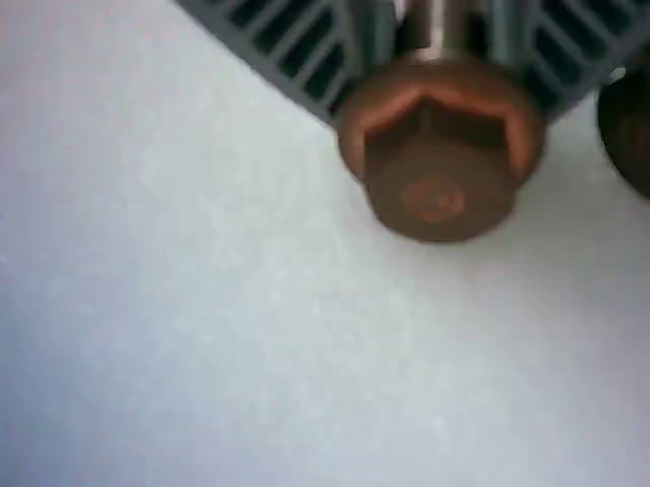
Depth-wise, of pixel (65, 315) and pixel (236, 87), the nearer is pixel (236, 87).
Going straight from pixel (80, 319) to pixel (257, 102) covers 8.9 cm.
Measured from the camera, pixel (257, 102) is 10.7 cm away.
In terms of distance to the camera, between pixel (80, 319) and pixel (584, 159) the larger belongs to pixel (80, 319).
Pixel (265, 112) sits 10.8 cm from the camera.
From the viewpoint of this photo, pixel (235, 213) is 12.3 cm away.
